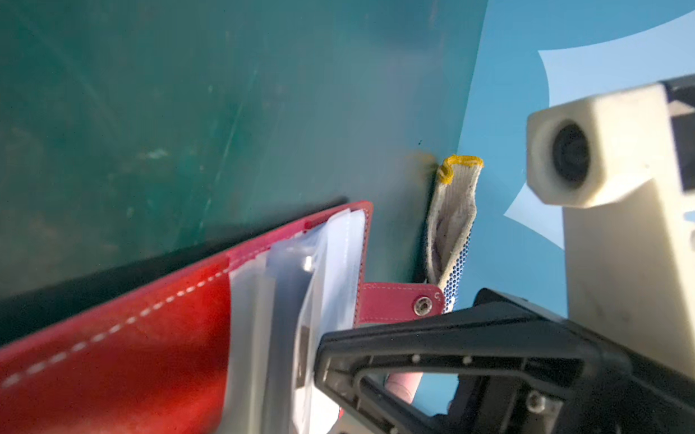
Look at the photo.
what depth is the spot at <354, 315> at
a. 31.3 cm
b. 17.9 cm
b
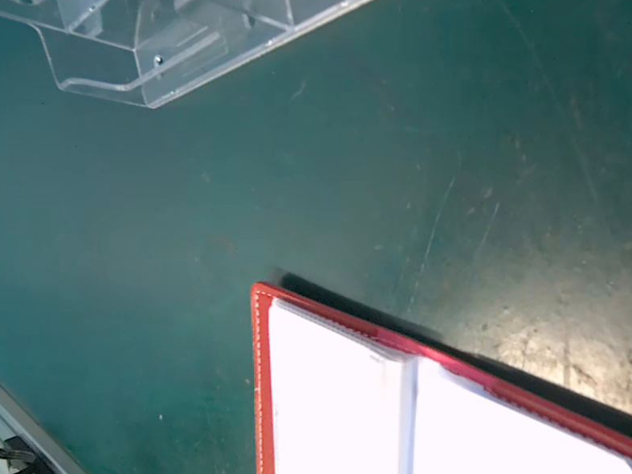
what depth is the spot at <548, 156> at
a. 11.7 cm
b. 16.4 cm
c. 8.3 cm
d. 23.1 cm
a
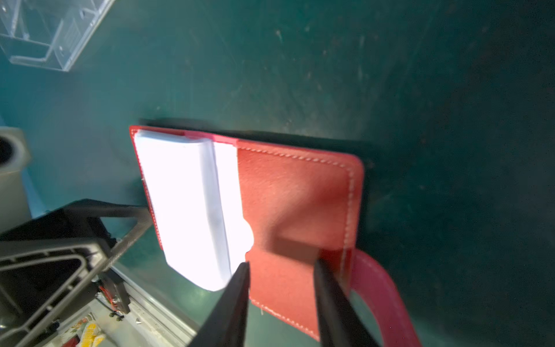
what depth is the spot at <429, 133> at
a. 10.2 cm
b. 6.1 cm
b
